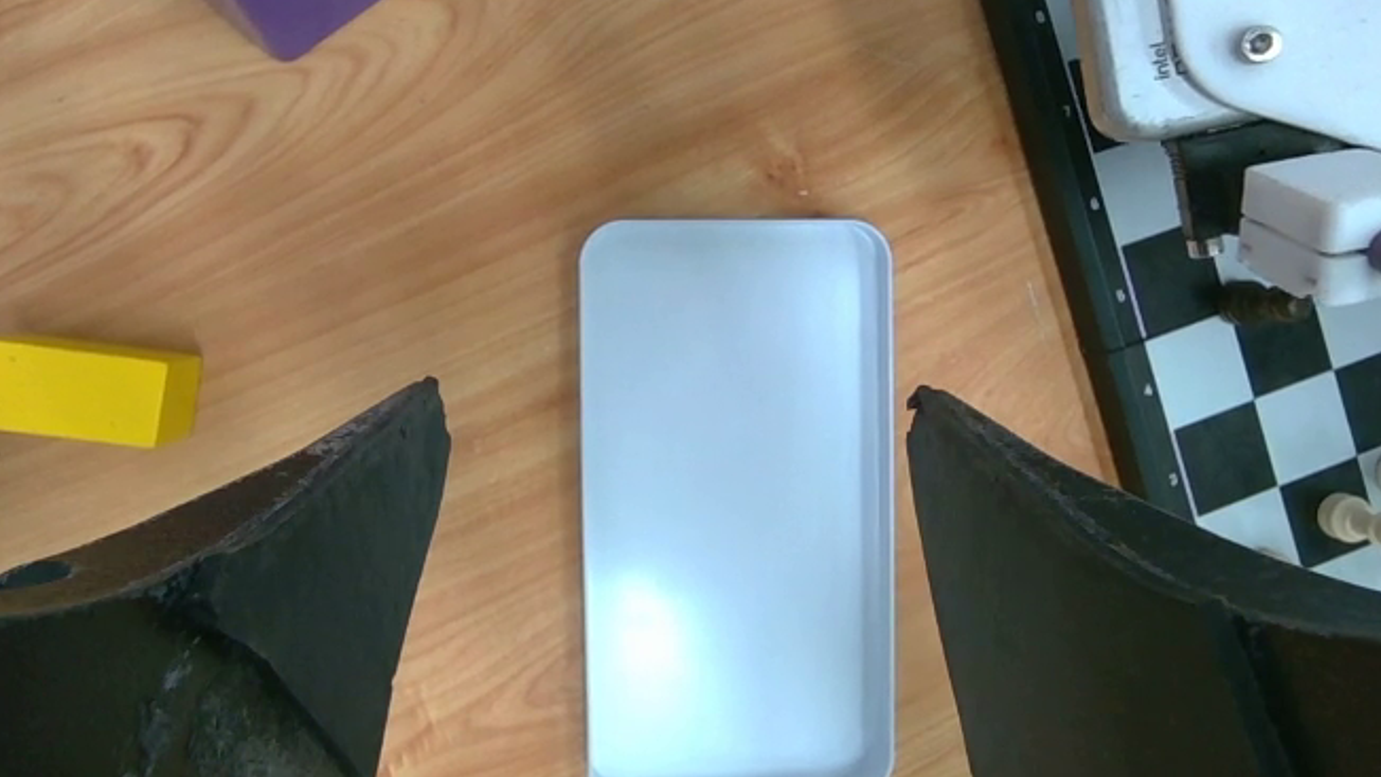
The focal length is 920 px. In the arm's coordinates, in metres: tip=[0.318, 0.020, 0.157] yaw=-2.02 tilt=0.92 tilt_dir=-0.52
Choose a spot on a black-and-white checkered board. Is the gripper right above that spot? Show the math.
Black-and-white checkered board: pixel (1284, 405)
Where the gripper would land: (633, 362)
Error right in the picture ≈ 0.222 m
Error up in the picture ≈ -0.012 m
Picture right, in the arm's axes = (cos(yaw), sin(yaw)) = (cos(-2.02), sin(-2.02)) = (-0.434, -0.901)
Picture up, in the arm's axes = (-sin(yaw), cos(yaw)) = (0.901, -0.434)
Move = error right × picture right + error up × picture up = 0.222 × (-0.434, -0.901) + (-0.012) × (0.901, -0.434) = (-0.107, -0.195) m
Target = tip + move = (0.318, 0.020) + (-0.107, -0.195) = (0.211, -0.175) m
Distance to move = √((-0.107)² + (-0.195)²) = 0.222 m
Lined up (within 0.02 m)? 0.222 ≥ 0.02, so no
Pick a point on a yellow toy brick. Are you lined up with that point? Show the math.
Yellow toy brick: pixel (54, 386)
Where the gripper would land: (633, 362)
Error right in the picture ≈ -0.161 m
Error up in the picture ≈ -0.008 m
Picture right, in the arm's axes = (cos(yaw), sin(yaw)) = (cos(-2.02), sin(-2.02)) = (-0.434, -0.901)
Picture up, in the arm's axes = (-sin(yaw), cos(yaw)) = (0.901, -0.434)
Move = error right × picture right + error up × picture up = -0.161 × (-0.434, -0.901) + (-0.008) × (0.901, -0.434) = (0.063, 0.149) m
Target = tip + move = (0.318, 0.020) + (0.063, 0.149) = (0.381, 0.169) m
Distance to move = √(0.063² + 0.149²) = 0.162 m
Lined up (within 0.02 m)? 0.162 ≥ 0.02, so no
